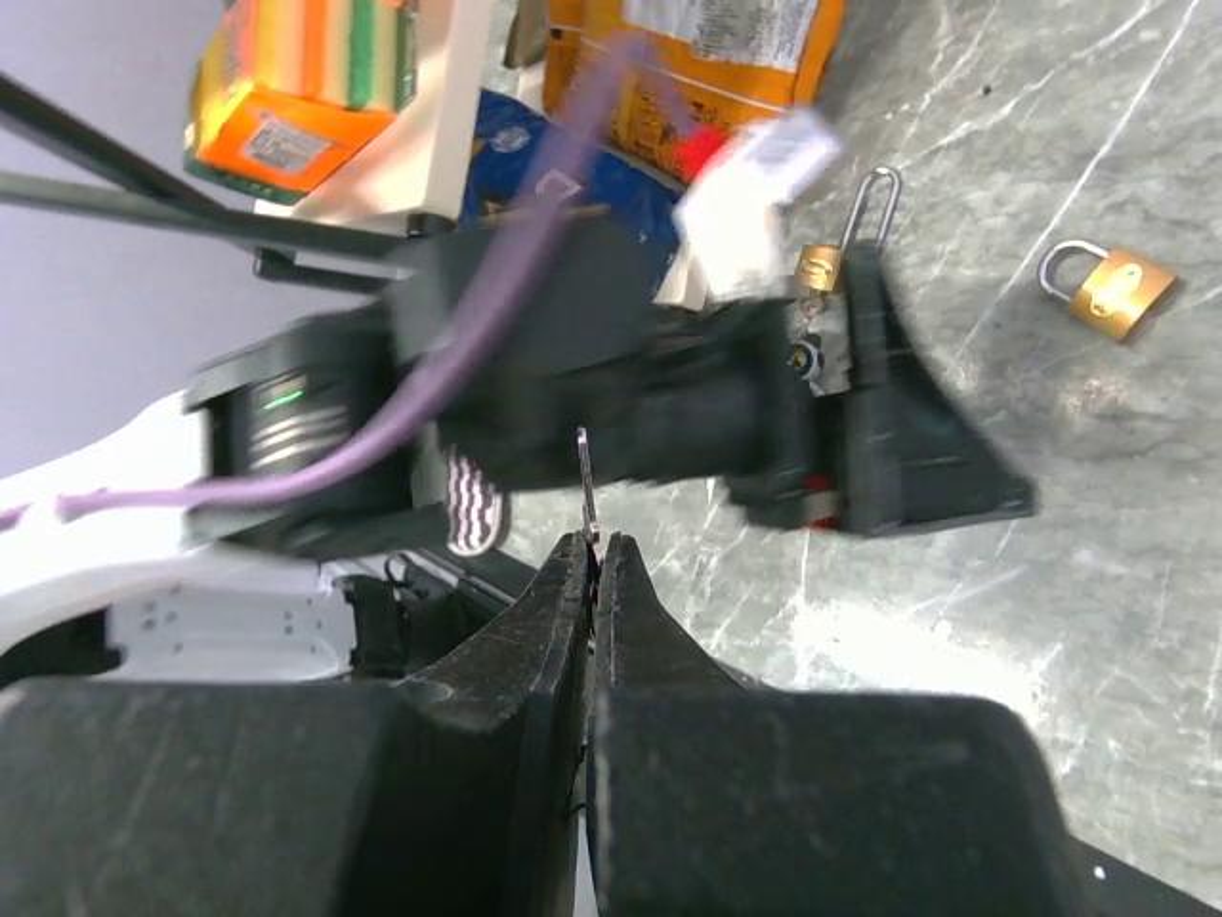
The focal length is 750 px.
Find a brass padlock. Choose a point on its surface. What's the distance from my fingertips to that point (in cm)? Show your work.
Where the fingertips would meet: pixel (598, 548), depth ≈ 14.9 cm
Brass padlock: pixel (1127, 285), depth ≈ 34.9 cm
Ahead = object depth − fingertip depth = 34.9 − 14.9 = 20.0 cm
Right of the fingertips ≈ 24.1 cm
Down from the fingertips ≈ -9.8 cm
Distance = √(ahead² + right² + down²) = √(20.0² + 24.1² + (-9.8)²) = 32.8 cm
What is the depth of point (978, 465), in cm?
27.4
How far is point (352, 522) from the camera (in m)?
0.242
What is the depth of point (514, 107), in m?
0.593
